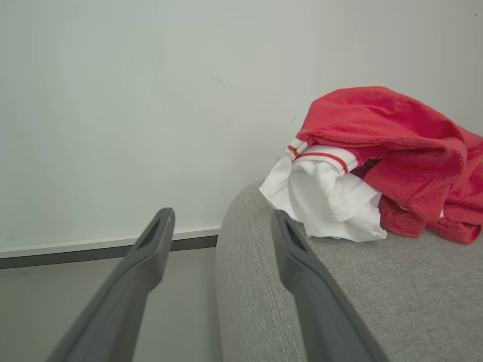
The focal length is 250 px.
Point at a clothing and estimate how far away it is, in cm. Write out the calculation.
Pixel: (310, 187)
Endpoints: (285, 156), (381, 238)
Size in pixels = sqrt((381 - 285)^2 + (238 - 156)^2) = 126 px
Real size: about 10.5 cm
Distance from the camera = focal length * real size / size in pixels = 250 * 10.5 / 126 = 20.8 cm
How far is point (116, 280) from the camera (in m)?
0.072
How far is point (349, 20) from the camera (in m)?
0.445
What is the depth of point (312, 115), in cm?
23.7
